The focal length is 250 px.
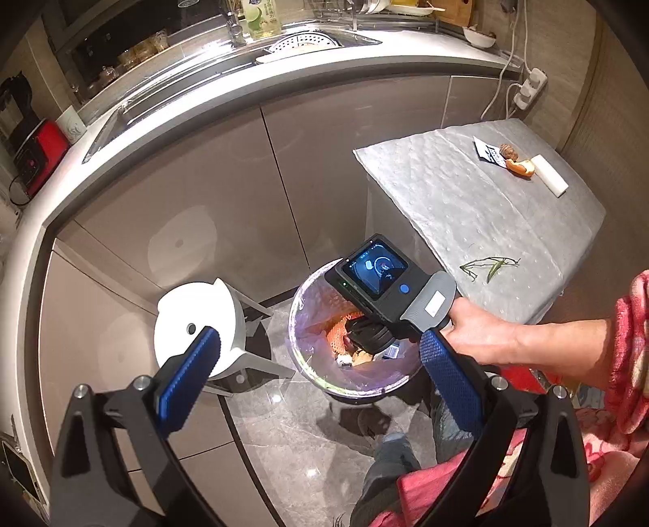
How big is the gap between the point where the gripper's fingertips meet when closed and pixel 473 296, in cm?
23.7

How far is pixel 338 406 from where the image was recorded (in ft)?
2.751

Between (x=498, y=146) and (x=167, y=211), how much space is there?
2.402ft

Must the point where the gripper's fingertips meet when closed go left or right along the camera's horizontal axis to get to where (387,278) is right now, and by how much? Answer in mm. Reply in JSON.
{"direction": "right", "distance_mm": 69}

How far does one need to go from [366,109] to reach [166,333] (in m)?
0.746

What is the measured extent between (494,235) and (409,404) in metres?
0.776

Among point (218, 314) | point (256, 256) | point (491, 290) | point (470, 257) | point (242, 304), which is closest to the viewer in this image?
point (491, 290)

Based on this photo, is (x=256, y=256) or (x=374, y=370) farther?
(x=256, y=256)

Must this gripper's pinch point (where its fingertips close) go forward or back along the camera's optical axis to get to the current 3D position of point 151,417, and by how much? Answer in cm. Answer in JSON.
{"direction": "back", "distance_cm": 8.1}

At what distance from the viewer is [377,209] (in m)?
0.497

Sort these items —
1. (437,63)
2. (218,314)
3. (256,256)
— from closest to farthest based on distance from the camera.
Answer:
(437,63)
(218,314)
(256,256)

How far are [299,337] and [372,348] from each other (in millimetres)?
233

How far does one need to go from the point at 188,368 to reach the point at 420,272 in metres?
0.237

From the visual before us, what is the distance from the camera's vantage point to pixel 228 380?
91.9 cm

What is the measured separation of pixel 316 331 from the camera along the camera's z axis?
0.523m

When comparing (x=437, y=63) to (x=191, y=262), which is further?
(x=191, y=262)

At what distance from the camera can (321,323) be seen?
0.544m

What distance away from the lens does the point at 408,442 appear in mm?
667

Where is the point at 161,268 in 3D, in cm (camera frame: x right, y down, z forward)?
(-41.7, 1.2, 56.5)

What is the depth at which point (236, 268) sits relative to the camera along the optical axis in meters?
0.717

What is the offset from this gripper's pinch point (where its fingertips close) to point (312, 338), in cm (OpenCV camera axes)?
(-1.4, 11.3, 35.1)

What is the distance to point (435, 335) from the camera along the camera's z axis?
103mm

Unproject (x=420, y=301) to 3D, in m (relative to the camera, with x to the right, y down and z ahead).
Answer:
(0.092, 0.035, 0.214)

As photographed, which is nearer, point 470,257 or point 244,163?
point 470,257

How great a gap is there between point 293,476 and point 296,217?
3.111 feet

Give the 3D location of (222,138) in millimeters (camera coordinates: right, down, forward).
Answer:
(-172, -221, 380)

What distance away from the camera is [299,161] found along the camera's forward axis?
498 millimetres
